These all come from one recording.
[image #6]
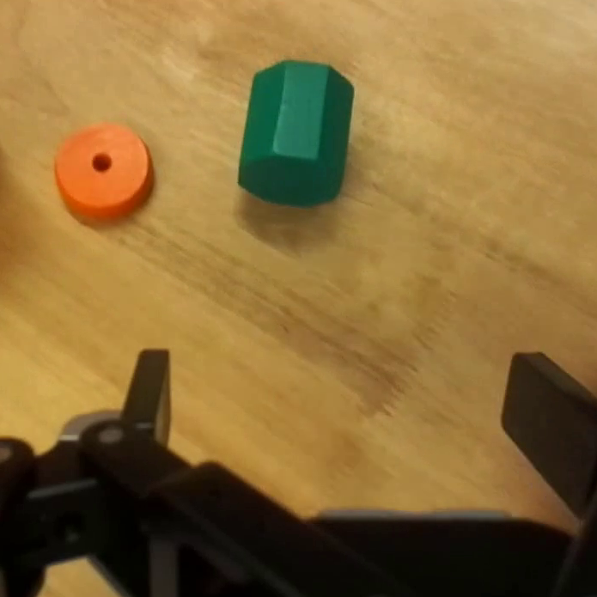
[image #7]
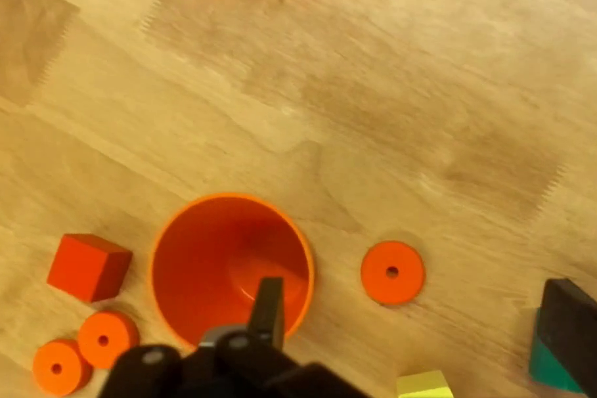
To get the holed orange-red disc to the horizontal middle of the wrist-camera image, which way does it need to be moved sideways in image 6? right
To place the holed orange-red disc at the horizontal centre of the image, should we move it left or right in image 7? left
